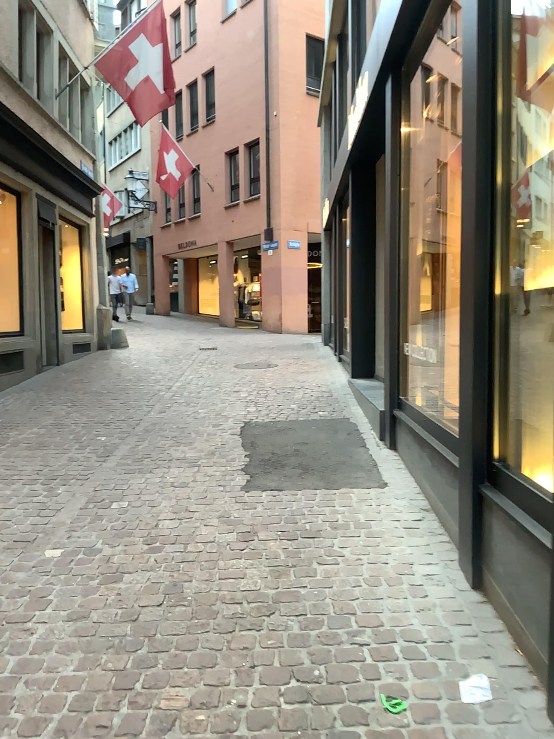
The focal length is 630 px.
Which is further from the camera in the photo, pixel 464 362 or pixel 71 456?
pixel 71 456

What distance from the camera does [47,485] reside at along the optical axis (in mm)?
4091

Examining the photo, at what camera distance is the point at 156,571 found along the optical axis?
287 centimetres

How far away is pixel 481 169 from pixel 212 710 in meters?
2.20

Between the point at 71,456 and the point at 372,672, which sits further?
the point at 71,456

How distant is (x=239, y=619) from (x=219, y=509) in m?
1.21

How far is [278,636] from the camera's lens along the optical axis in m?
2.32

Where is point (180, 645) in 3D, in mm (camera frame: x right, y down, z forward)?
(-347, 994, 2279)

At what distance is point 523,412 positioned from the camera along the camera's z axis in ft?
8.47

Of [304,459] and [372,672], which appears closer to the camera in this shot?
[372,672]

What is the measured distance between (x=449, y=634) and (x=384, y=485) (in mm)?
1678

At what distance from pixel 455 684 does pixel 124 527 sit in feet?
6.44

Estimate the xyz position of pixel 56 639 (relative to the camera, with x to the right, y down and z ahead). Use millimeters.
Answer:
(-817, 1001, 2343)

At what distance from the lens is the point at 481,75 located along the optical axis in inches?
98.5

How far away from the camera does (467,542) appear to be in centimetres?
268

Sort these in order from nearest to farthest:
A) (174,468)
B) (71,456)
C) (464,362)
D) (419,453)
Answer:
(464,362) → (419,453) → (174,468) → (71,456)

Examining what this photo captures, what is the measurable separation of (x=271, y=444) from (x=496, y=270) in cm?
279

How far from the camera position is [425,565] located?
9.36ft

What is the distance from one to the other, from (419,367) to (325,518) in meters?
1.13

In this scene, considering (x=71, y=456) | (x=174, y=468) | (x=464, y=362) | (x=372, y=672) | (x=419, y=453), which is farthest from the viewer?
(x=71, y=456)

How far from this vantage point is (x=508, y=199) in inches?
101

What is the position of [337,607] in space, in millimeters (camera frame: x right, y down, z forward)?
(239, 944, 2518)

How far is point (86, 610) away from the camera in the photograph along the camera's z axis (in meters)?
2.54
